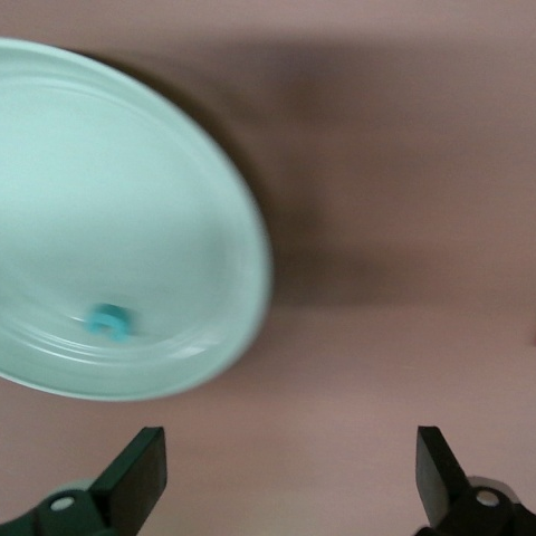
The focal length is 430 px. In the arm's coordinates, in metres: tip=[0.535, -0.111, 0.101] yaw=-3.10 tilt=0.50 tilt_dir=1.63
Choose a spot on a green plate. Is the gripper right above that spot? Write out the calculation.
Green plate: at (93, 212)
Going straight down, the gripper lands at: (297, 279)
Error right in the picture ~ -0.103 m
Error up in the picture ~ 0.047 m
Picture right, in the arm's axes = (cos(yaw), sin(yaw)) = (cos(-3.10), sin(-3.10)) = (-0.999, -0.042)
Picture up, in the arm's axes = (-sin(yaw), cos(yaw)) = (0.042, -0.999)
Move = error right * picture right + error up * picture up = -0.103 * (-0.999, -0.042) + 0.047 * (0.042, -0.999) = (0.105, -0.043) m
Target = tip + move = (0.535, -0.111) + (0.105, -0.043) = (0.640, -0.154) m
Distance to move = sqrt(0.105**2 + (-0.043)**2) = 0.113 m
Lined up (within 0.02 m)? 0.113 >= 0.02, so no
